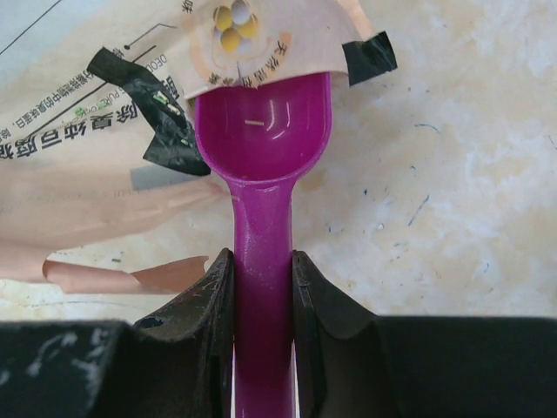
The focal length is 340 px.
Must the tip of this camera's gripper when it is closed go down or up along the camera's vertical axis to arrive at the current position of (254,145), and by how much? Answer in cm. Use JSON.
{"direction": "up", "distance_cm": 5.0}

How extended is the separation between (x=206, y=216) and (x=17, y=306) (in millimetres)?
146

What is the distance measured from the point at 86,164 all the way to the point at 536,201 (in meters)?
0.278

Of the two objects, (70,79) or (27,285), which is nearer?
(70,79)

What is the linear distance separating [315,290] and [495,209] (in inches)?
7.53

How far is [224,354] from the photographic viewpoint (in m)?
0.088

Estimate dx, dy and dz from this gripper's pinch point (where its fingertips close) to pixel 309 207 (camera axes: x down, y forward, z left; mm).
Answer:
(-23, 77, -24)

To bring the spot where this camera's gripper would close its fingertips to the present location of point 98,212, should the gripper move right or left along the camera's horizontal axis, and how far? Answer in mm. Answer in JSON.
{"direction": "left", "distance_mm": 82}

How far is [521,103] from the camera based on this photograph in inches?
8.67

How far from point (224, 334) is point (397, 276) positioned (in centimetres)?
17.4

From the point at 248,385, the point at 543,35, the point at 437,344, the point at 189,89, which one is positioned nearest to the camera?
the point at 437,344

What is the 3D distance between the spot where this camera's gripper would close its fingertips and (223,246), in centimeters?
8.7

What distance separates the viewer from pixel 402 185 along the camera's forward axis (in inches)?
8.89

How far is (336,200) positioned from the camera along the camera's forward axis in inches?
8.91

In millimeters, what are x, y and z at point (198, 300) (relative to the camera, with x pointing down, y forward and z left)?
(24, 90, 21)

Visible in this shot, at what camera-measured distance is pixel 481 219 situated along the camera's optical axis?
23.1 cm

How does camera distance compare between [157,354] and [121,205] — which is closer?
[157,354]

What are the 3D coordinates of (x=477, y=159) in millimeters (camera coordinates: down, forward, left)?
(-35, 225, -132)

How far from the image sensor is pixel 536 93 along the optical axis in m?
0.219

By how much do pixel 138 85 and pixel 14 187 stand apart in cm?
7.5

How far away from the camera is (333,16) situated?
14.5 centimetres

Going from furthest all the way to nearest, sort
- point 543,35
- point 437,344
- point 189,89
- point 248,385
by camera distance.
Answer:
point 543,35, point 189,89, point 248,385, point 437,344

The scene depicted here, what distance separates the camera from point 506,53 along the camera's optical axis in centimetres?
21.5

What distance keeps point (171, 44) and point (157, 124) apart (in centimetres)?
3.7

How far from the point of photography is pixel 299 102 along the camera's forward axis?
0.152 metres

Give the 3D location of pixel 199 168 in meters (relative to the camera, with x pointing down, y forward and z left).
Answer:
(-0.021, 0.165, 0.038)
